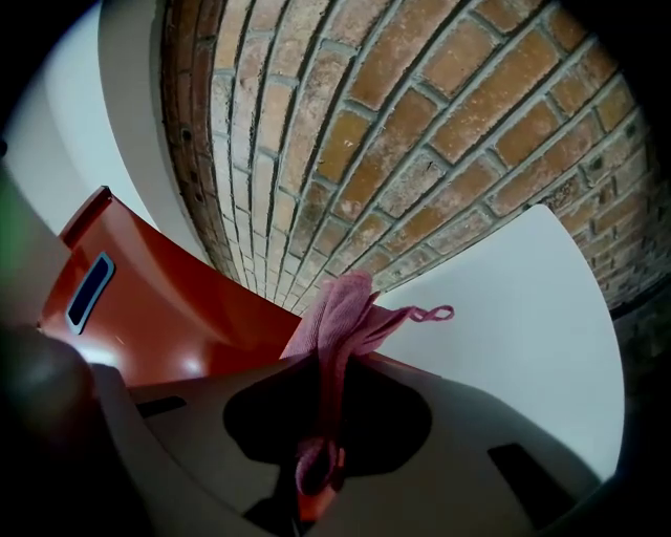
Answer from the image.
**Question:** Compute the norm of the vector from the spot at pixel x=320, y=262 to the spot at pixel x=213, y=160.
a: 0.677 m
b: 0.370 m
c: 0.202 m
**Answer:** b

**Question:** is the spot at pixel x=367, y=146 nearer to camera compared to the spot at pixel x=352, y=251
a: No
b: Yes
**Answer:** b

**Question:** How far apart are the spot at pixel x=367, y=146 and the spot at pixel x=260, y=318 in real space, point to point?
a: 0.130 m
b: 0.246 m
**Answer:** b

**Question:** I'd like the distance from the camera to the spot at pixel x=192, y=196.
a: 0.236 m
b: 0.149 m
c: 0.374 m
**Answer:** c

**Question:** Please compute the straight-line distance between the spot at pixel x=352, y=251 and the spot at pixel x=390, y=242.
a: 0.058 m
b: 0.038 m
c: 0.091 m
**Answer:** c

